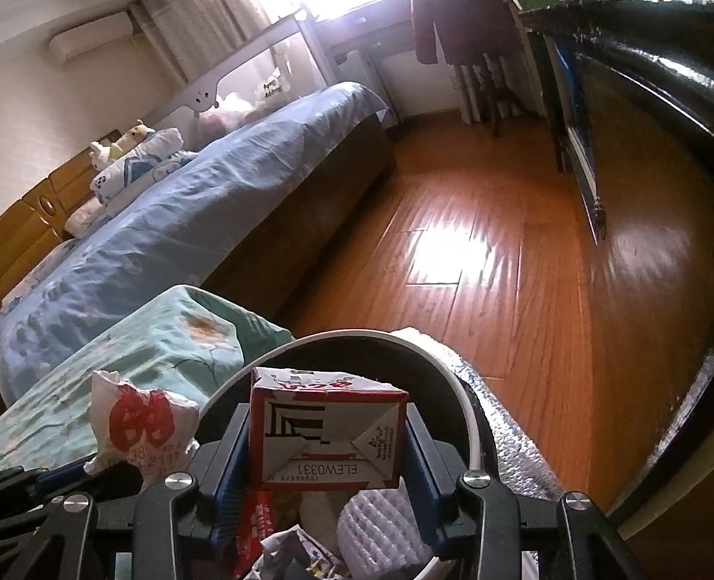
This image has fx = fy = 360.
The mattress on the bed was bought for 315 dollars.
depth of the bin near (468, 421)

approx. 0.161 meters

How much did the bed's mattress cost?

315 dollars

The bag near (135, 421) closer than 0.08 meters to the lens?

no

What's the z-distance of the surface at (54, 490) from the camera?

approx. 0.106 meters

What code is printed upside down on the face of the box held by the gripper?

The code printed upside down on the box reads ELEW0331.

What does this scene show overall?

A gripper holds a small red and white box over an open bin with some wrappers and packaging in it. Behind it is a bedroom with a blue-covered bed on the left and a shiny reddish-brown wood floor. Dark furniture stands on the right, and light comes in from the far end of the room.

